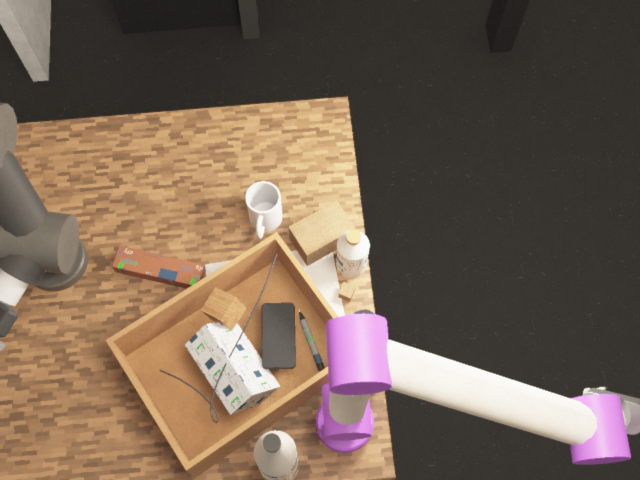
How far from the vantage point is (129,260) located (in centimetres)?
179.2

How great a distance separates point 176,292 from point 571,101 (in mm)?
1813

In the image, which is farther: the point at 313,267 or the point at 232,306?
the point at 313,267

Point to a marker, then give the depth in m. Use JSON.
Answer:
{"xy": [311, 342], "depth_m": 1.744}

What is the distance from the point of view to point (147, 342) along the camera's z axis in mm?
1758

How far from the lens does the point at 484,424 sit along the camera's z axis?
2.581 m

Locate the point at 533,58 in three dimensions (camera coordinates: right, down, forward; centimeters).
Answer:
(78.1, -66.4, 308.3)

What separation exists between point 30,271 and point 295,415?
59.9 centimetres

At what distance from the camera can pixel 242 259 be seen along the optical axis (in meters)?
1.704

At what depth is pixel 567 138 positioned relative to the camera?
116.44 inches

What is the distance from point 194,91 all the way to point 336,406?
73.71 inches

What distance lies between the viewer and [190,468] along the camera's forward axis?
5.104ft

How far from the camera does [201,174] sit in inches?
75.23

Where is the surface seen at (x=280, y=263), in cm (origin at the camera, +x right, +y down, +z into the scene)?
(-8.6, 5.1, 182.6)

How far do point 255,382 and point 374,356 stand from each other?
0.538m

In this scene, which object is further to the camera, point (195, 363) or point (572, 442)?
point (195, 363)

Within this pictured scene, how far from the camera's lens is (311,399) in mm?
1719

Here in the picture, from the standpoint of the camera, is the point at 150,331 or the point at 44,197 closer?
the point at 150,331
